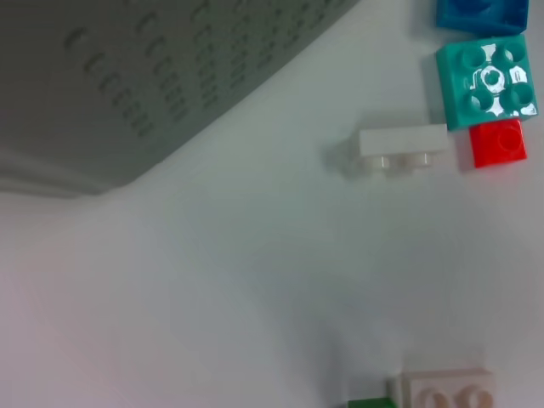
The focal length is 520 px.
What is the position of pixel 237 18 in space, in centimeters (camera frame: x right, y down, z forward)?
(-0.6, -4.0, 11.0)

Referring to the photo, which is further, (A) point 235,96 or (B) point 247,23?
(A) point 235,96

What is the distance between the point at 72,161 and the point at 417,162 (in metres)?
0.122

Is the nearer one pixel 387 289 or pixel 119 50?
pixel 119 50

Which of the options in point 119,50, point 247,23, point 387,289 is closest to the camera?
point 119,50

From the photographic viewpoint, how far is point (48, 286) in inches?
7.31

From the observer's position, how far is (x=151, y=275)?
18.9 cm

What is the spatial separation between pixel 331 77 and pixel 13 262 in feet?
0.440

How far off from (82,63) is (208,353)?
0.132m

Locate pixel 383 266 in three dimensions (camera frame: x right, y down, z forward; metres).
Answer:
(0.044, 0.022, 0.195)

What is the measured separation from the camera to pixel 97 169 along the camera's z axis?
0.136 meters

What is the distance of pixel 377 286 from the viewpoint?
0.638 feet

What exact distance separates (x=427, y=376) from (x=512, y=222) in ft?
0.220

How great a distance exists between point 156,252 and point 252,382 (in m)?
0.059

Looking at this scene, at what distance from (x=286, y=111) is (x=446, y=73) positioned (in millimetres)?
61

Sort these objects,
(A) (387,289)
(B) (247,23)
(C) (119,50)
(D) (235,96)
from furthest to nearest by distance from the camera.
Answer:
(A) (387,289) → (D) (235,96) → (B) (247,23) → (C) (119,50)

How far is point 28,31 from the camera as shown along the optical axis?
63 mm

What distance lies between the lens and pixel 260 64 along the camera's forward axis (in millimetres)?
156

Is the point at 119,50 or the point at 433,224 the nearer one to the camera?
the point at 119,50

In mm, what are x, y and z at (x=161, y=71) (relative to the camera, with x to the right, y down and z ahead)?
(-21, -28, 106)

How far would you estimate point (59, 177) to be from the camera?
123 mm

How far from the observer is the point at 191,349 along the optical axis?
0.188m

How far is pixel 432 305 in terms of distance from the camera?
19.6 centimetres
